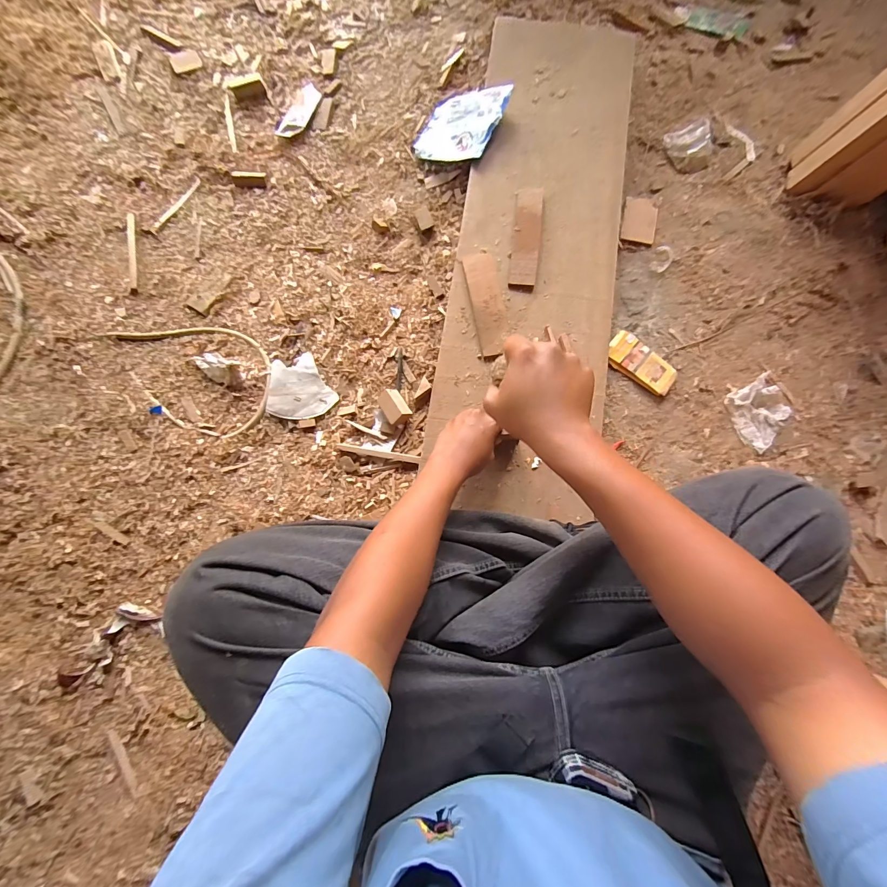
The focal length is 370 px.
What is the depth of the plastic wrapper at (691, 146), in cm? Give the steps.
Edges: (666, 156), (713, 136)
True size ≈ 10.0 cm
Size in the image = √((713 − 666)² + (156 − 136)²) = 51 px
Distance = focal length × true size ÷ size in the image = 370 × 10.0 ÷ 51 = 72.5 cm
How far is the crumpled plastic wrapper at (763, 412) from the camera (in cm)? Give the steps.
Edges: (732, 389), (767, 451)
True size ≈ 11.9 cm
Size in the image = √((767 − 732)² + (451 − 389)²) = 71 px
Distance = focal length × true size ÷ size in the image = 370 × 11.9 ÷ 71 = 62.0 cm
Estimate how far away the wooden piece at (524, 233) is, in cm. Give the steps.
Edges: (532, 188), (521, 290)
True size ≈ 17.9 cm
Size in the image = √((532 − 521)² + (290 − 188)²) = 103 px
Distance = focal length × true size ÷ size in the image = 370 × 17.9 ÷ 103 = 64.3 cm
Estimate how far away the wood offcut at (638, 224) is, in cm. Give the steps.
Edges: (643, 197), (635, 245)
True size ≈ 9.2 cm
Size in the image = √((643 − 635)² + (245 − 197)²) = 49 px
Distance = focal length × true size ÷ size in the image = 370 × 9.2 ÷ 49 = 69.5 cm
